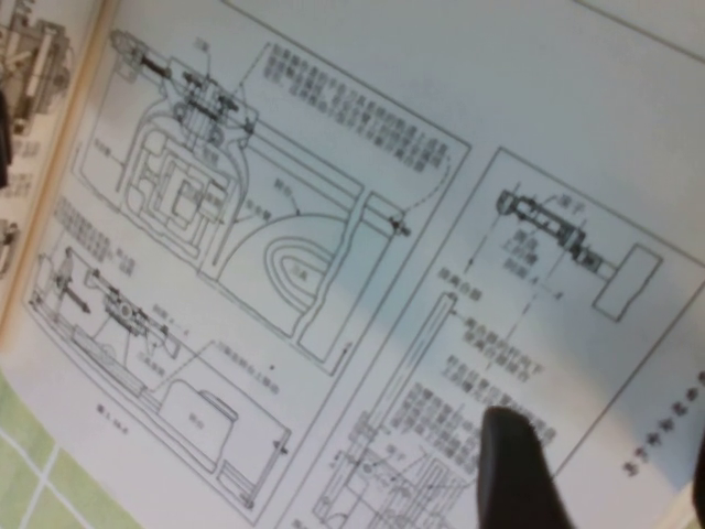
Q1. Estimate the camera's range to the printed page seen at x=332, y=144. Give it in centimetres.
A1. 15.8 centimetres.

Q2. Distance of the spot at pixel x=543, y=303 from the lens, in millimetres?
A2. Estimated at 139 millimetres.

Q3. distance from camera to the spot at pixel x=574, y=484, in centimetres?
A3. Around 14.1 centimetres.

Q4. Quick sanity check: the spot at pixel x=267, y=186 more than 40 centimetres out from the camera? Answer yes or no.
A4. No

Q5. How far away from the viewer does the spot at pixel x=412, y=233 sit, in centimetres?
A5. About 15.1 centimetres from the camera.

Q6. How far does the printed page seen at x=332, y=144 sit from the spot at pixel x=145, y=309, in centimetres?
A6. Looks like 7.6 centimetres.

